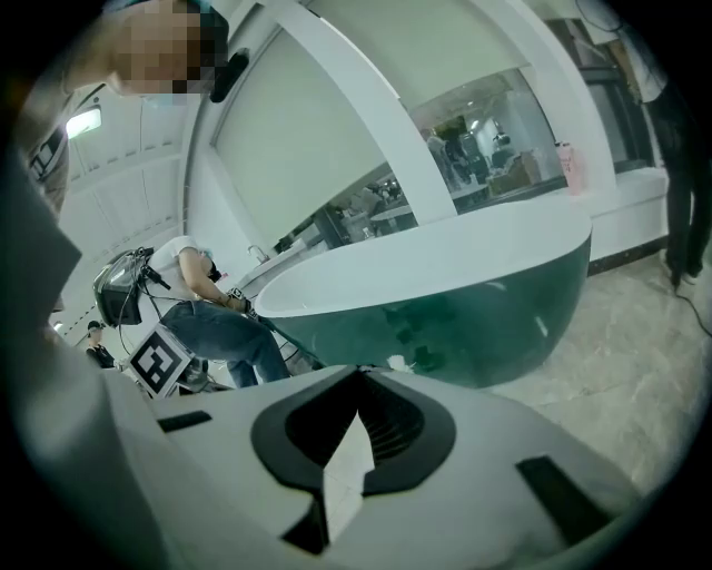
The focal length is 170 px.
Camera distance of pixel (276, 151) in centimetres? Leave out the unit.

108.8

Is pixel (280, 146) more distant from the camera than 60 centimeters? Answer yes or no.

yes

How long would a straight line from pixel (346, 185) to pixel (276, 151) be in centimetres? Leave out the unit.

72.6

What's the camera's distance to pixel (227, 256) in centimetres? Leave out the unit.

204.8

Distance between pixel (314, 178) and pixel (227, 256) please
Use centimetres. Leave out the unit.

185.4

